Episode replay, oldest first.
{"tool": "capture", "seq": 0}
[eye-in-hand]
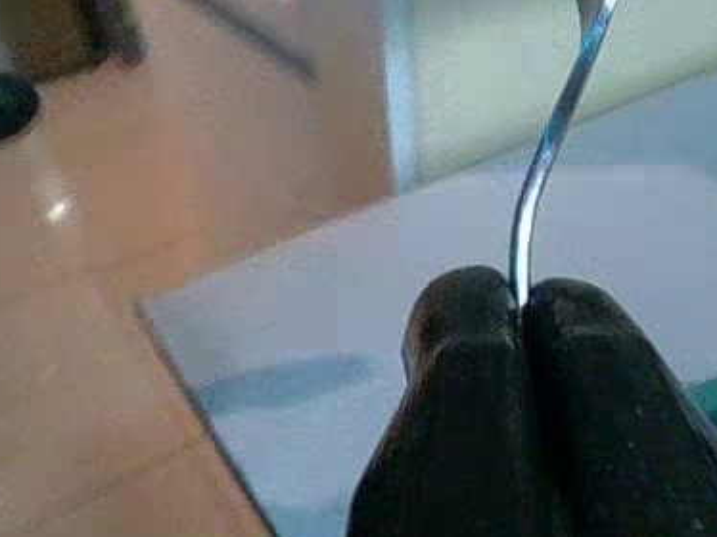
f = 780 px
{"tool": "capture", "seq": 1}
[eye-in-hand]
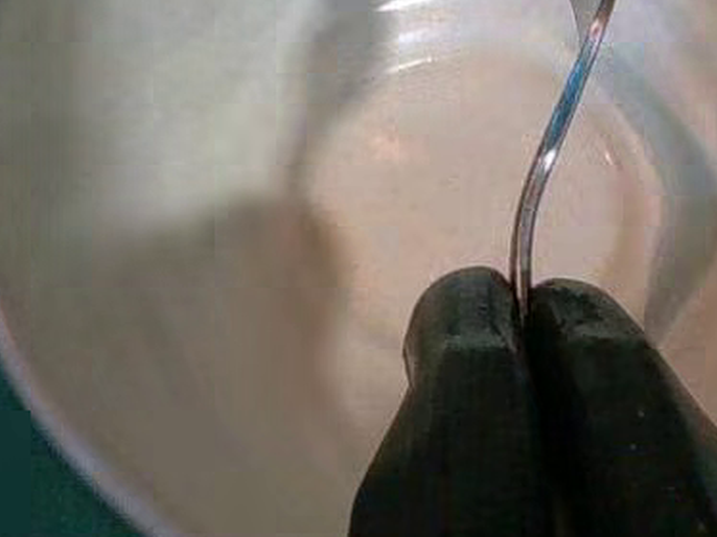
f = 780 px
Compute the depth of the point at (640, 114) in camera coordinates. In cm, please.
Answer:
~14.3 centimeters
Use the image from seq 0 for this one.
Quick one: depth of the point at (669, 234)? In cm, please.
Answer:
~36.9 centimeters
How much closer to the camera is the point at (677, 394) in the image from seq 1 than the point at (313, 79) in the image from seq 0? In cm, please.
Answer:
43.0 centimeters
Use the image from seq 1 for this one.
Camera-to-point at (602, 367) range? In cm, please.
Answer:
~7.2 centimeters
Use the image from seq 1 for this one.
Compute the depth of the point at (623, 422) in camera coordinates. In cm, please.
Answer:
~6.5 centimeters
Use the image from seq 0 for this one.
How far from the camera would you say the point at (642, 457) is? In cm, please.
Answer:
~6.0 centimeters
